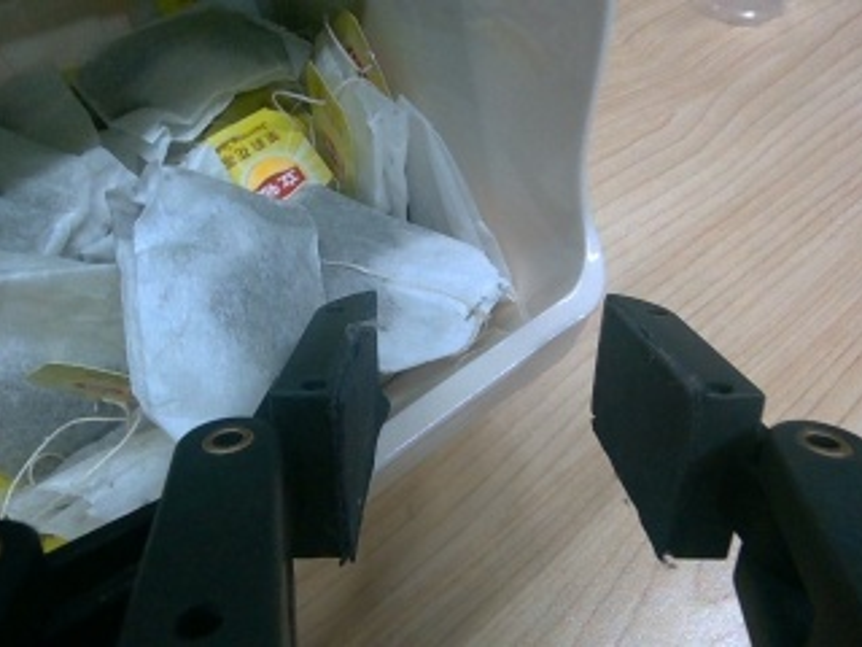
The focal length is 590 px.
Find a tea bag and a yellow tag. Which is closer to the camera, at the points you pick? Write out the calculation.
Tea bag: pixel (25, 314), depth ≈ 10.8 cm
Yellow tag: pixel (268, 155), depth ≈ 14.8 cm
Comparison: 10.8 < 14.8
Answer: tea bag
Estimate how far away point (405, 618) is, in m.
0.144
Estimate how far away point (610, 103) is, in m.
0.250
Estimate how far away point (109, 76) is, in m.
0.148
